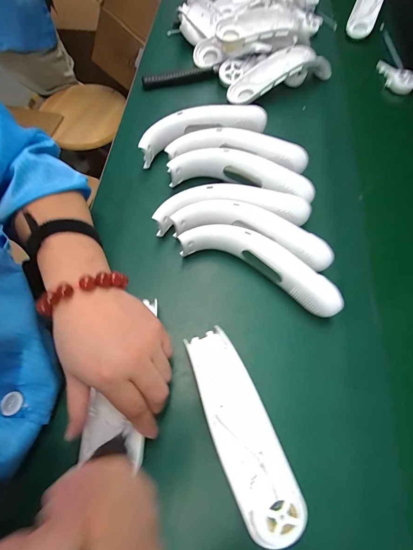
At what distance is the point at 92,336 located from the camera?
23.5 centimetres

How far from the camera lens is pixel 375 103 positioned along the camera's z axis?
0.566m

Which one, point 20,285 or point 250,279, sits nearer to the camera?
point 20,285

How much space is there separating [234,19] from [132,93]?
8.43 inches

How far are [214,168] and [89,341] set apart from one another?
298 millimetres

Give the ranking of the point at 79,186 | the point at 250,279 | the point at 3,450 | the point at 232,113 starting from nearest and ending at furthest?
the point at 3,450 < the point at 79,186 < the point at 250,279 < the point at 232,113

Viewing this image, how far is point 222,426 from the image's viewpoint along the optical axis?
0.260m

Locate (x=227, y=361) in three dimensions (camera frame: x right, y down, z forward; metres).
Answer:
(0.021, 0.086, 0.290)

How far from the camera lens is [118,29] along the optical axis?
760 mm

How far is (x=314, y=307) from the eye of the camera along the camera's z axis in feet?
1.104

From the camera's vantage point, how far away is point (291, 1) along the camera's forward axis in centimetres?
60.5

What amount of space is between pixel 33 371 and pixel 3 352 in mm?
37

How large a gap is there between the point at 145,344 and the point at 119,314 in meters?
0.035

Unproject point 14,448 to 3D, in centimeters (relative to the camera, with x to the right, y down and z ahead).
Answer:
(-17.9, 16.2, 26.4)

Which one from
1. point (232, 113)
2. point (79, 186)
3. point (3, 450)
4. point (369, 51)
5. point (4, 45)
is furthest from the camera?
point (4, 45)

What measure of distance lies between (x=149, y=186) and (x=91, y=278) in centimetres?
23.1

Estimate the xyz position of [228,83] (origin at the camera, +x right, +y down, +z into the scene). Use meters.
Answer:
(0.040, -0.345, 0.528)

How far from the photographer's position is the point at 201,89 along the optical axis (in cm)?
54.1

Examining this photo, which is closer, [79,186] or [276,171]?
[79,186]

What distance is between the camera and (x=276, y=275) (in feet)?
1.154

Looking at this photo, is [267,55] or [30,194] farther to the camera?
[267,55]

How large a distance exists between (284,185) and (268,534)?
0.369 metres

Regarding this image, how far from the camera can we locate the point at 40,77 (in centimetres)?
93.4
